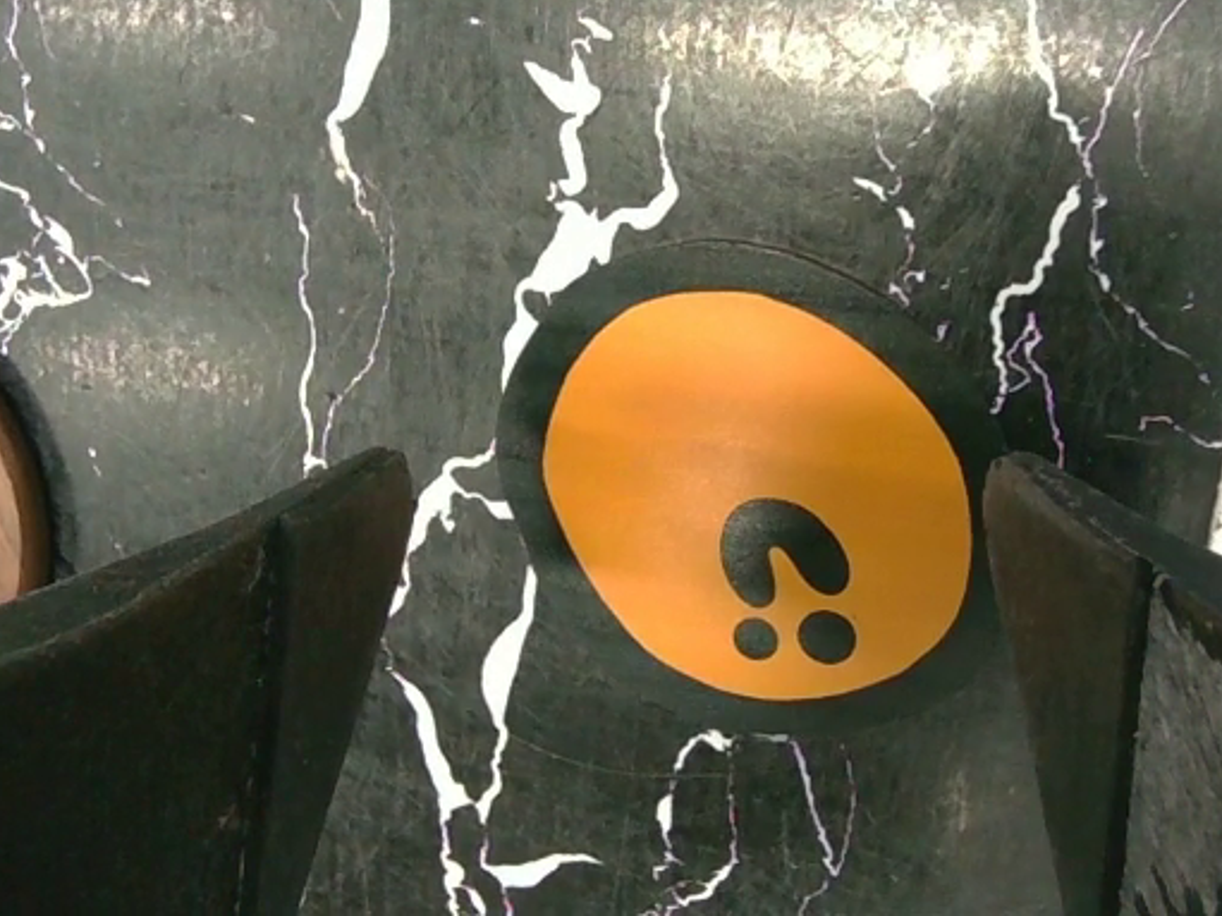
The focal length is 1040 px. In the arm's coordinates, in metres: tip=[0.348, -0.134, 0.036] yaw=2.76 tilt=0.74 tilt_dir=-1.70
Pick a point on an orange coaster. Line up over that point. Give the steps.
Orange coaster: pixel (735, 414)
Going straight down, the gripper lands at: (727, 437)
Offset right in the picture ≈ 0.000 m
Offset up in the picture ≈ 0.004 m
Picture right, in the arm's axes = (cos(yaw), sin(yaw)) = (cos(2.76), sin(2.76)) = (-0.928, 0.372)
Picture up, in the arm's axes = (-sin(yaw), cos(yaw)) = (-0.372, -0.928)
Move = offset right × picture right + offset up × picture up = 0.000 × (-0.928, 0.372) + 0.004 × (-0.372, -0.928) = (-0.001, -0.004) m
Target = tip + move = (0.348, -0.134) + (-0.001, -0.004) = (0.347, -0.138) m
Length of the move = √((-0.001)² + (-0.004)²) = 0.004 m
Lined up already (within 0.02 m)? 0.004 < 0.02, so yes
